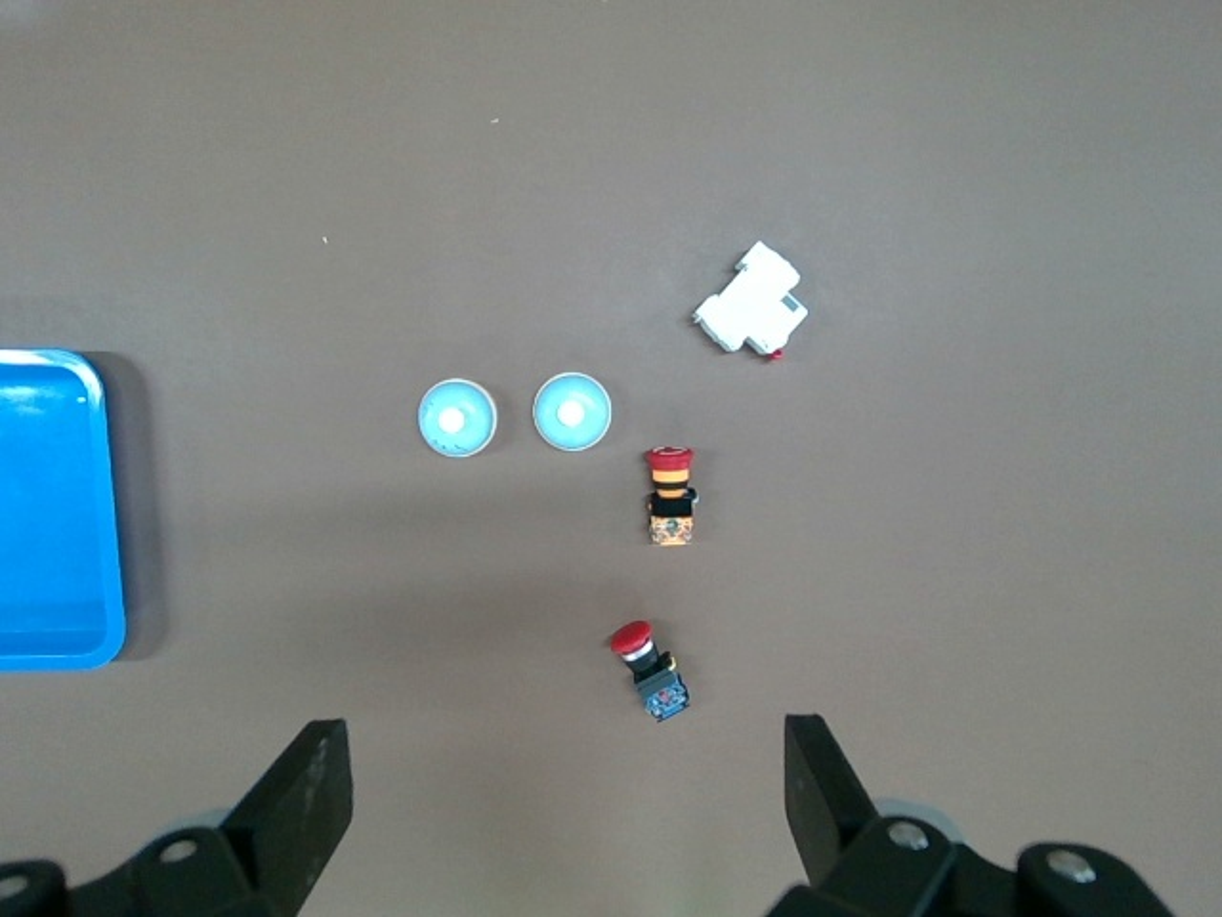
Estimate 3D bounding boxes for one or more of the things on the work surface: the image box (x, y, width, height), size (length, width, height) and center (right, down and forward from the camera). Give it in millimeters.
- light blue cup: [418, 378, 78, 80]; [61, 55, 40]; [-120, -33, 595] mm
- light blue cup: [533, 373, 78, 78]; [57, 57, 34]; [-30, -39, 597] mm
- toy figure: [611, 621, 78, 101]; [81, 39, 31]; [35, 175, 621] mm

